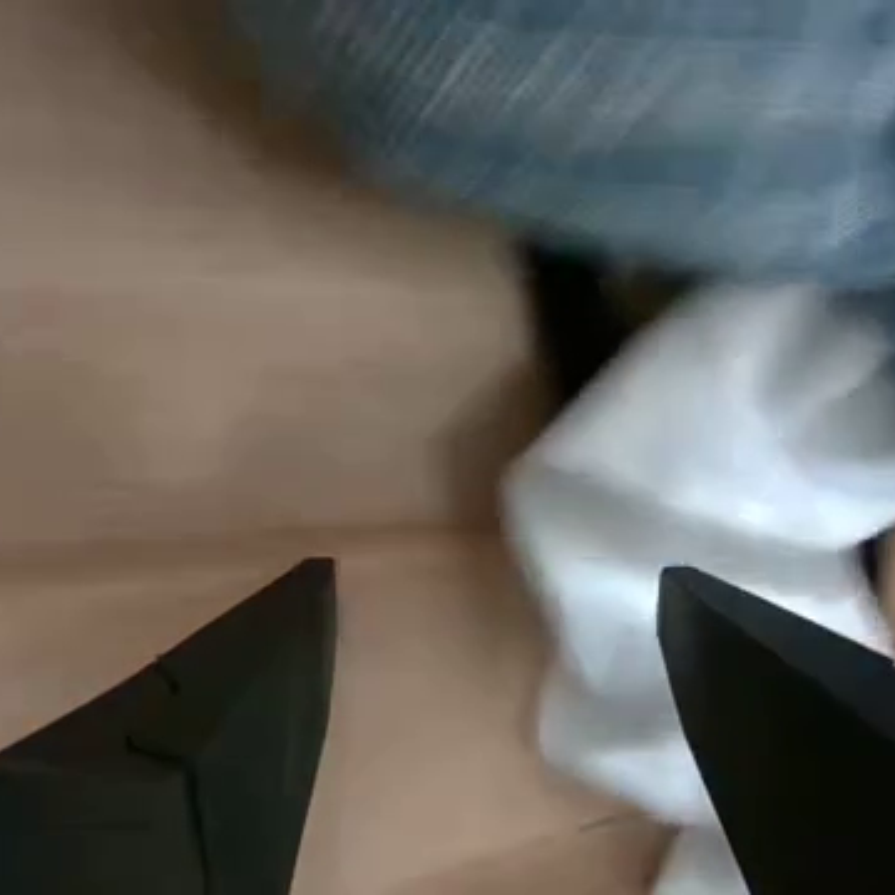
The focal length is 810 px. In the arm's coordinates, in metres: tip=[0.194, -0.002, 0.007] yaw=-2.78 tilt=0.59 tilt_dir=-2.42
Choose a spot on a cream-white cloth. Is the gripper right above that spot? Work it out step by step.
Cream-white cloth: pixel (694, 533)
Where the gripper would land: (467, 579)
Error right in the image ~ 0.032 m
Error up in the image ~ 0.005 m
Image right, in the arm's axes = (cos(yaw), sin(yaw)) = (cos(-2.78), sin(-2.78)) = (-0.935, -0.354)
Image up, in the arm's axes = (-sin(yaw), cos(yaw)) = (0.354, -0.935)
Move = error right * image right + error up * image up = 0.032 * (-0.935, -0.354) + 0.005 * (0.354, -0.935) = (-0.028, -0.016) m
New position = tip + move = (0.194, -0.002) + (-0.028, -0.016) = (0.166, -0.018) m
Distance to move = sqrt((-0.028)**2 + (-0.016)**2) = 0.032 m
Lined up (within 0.02 m)? 0.032 >= 0.02, so no
